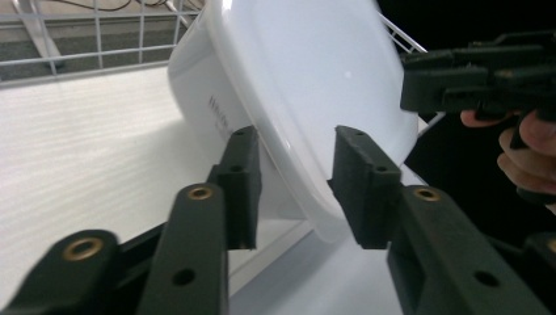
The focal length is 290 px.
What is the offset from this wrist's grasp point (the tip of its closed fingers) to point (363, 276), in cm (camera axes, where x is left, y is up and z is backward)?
(-11.0, -16.4, -28.6)

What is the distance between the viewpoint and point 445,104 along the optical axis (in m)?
0.165

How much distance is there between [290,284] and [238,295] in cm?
6.8

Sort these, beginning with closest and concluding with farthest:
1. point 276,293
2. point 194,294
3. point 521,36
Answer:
point 194,294 < point 521,36 < point 276,293

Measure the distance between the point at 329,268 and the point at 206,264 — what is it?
1.216 ft

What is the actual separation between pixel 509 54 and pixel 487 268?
19.7 centimetres

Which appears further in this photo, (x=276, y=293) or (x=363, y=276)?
(x=363, y=276)

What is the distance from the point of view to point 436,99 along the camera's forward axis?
0.539 feet

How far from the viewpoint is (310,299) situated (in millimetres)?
350

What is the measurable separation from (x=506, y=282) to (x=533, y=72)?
0.147 meters

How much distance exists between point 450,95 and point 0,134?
0.816ft

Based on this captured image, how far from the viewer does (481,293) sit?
4.4 cm

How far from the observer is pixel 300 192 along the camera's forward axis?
13.0 centimetres

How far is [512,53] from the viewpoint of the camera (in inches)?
7.20

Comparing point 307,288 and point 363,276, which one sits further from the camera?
point 363,276

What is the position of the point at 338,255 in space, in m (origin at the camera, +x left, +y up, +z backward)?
(-0.086, -0.138, -0.404)

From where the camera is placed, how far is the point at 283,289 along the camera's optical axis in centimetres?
34.5

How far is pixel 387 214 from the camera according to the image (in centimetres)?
7.9

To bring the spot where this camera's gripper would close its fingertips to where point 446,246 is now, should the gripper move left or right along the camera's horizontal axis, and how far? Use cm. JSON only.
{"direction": "right", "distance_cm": 2.2}

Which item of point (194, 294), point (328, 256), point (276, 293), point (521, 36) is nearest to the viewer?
point (194, 294)

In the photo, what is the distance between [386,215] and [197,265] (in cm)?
5.4

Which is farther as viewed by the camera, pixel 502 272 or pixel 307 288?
pixel 307 288

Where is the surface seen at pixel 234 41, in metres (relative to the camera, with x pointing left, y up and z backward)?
(0.018, 0.048, -0.117)

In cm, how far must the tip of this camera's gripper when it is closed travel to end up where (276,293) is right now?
27.8

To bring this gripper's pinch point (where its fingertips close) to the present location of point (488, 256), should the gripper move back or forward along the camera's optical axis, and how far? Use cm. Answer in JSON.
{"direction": "back", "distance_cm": 6.1}

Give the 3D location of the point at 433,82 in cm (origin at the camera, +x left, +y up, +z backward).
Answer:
(-8.8, 4.3, -16.0)

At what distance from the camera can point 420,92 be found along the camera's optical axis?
16.4cm
